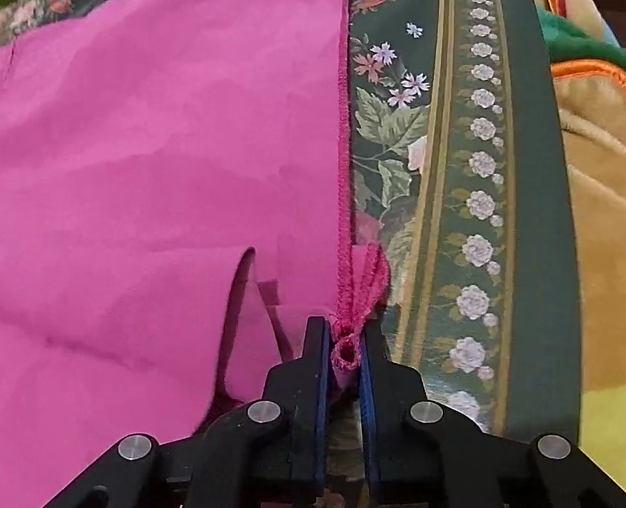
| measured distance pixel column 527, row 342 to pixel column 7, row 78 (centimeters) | 32.9 |
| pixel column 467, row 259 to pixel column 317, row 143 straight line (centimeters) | 7.2 |
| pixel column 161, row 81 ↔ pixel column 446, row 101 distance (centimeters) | 13.9 |
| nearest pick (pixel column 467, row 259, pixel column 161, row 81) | pixel column 467, row 259 |
